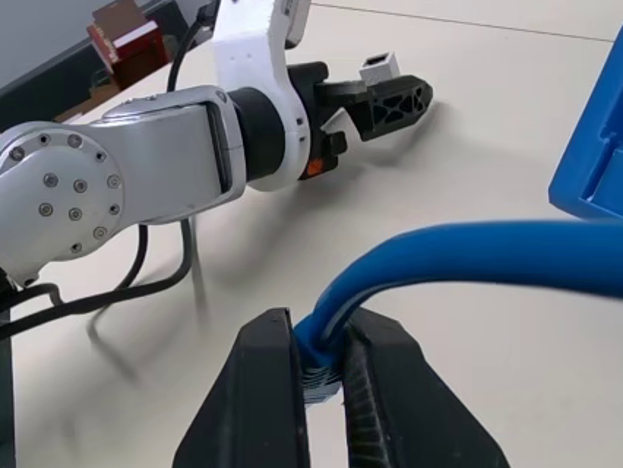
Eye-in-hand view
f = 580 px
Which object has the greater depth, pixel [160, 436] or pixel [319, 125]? pixel [319, 125]
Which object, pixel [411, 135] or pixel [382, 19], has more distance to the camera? pixel [382, 19]
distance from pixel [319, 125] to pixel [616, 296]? approx. 0.269m
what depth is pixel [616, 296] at approx. 0.050m
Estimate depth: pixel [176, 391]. approx. 0.250m
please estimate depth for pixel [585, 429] approx. 0.174m
